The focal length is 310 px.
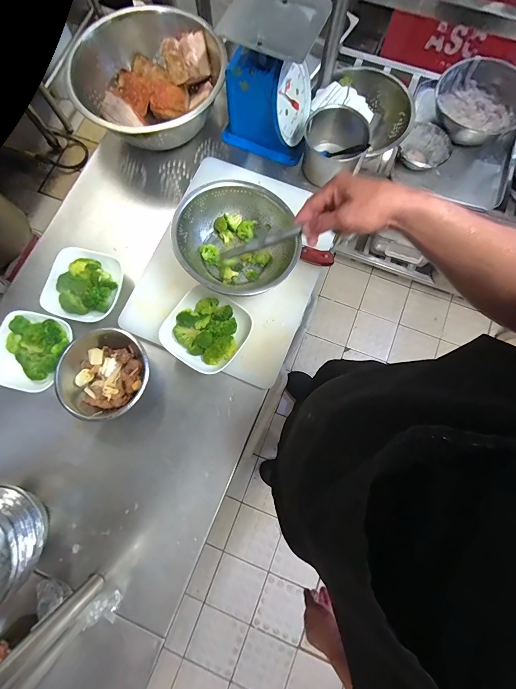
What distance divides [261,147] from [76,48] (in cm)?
42.0

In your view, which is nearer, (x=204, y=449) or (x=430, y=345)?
(x=204, y=449)

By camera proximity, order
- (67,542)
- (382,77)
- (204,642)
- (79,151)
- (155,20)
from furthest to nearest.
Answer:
(79,151) > (204,642) > (382,77) > (155,20) > (67,542)

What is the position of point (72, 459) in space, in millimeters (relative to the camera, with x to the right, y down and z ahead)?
(-362, 224, 609)

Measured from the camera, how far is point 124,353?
0.613 meters

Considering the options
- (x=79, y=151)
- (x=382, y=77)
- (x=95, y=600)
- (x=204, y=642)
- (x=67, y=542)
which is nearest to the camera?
(x=95, y=600)

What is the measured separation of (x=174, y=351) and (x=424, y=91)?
48.13 inches

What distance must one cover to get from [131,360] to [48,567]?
0.390 metres

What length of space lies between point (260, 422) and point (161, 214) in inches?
37.12

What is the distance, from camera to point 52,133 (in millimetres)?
1618

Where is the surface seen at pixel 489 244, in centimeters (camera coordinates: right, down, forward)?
(27.1, -11.8, 37.0)

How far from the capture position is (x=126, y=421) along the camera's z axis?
60.0 cm

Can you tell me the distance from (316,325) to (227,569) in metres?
1.094

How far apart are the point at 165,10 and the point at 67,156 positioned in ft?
4.622

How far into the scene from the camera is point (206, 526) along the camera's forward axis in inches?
22.44

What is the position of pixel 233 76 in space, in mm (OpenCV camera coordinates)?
(-48, -527, 613)

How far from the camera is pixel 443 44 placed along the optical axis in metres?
1.496

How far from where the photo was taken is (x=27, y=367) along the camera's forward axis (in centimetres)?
59.8

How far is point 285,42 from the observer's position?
21.60 inches

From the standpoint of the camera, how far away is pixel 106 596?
51.6 cm

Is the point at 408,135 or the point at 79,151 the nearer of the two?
the point at 408,135

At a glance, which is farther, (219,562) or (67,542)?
(219,562)

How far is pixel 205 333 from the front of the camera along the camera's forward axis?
1.893ft
